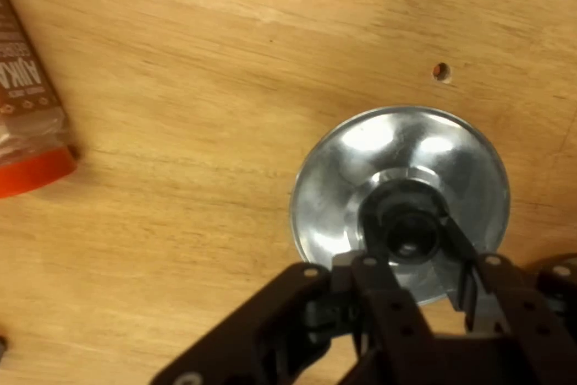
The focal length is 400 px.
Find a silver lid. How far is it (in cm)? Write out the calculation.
Position in the image: (401, 142)
Edge pixels: (292, 193), (505, 172)
Span in the image = sqrt((505 - 292)**2 + (193 - 172)**2) = 214 px
Actual span ~ 9.2 cm
Distance = focal length * actual span / span in the image = 400 * 9.2 / 214 = 17.2 cm
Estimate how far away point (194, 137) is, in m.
0.230
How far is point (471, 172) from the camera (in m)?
0.170
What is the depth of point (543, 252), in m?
0.259
